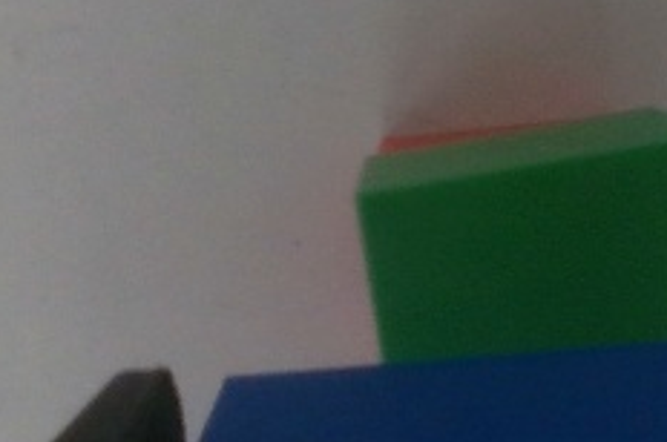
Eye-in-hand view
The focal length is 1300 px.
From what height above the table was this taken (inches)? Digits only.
10.1

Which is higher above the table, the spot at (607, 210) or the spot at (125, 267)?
spot at (607, 210)

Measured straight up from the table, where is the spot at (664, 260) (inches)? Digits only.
3.3

